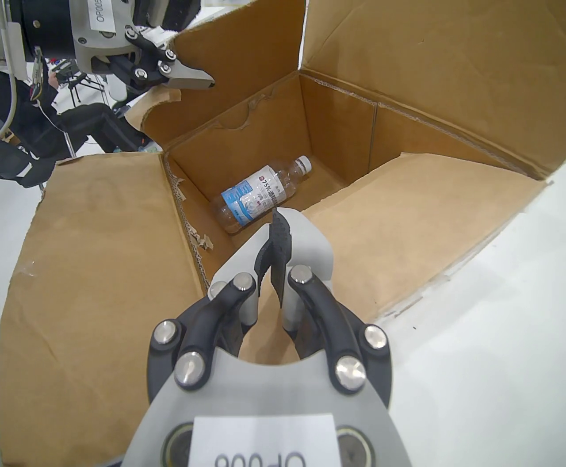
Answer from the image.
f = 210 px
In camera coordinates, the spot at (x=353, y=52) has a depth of 21.5 centimeters.
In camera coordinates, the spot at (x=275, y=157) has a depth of 37.3 centimeters.
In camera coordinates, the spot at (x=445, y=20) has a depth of 13.4 centimeters.
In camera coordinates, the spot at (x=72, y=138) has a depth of 139.3 centimeters.
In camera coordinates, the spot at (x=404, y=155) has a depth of 21.0 centimeters.
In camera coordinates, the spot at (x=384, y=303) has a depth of 12.2 centimeters.
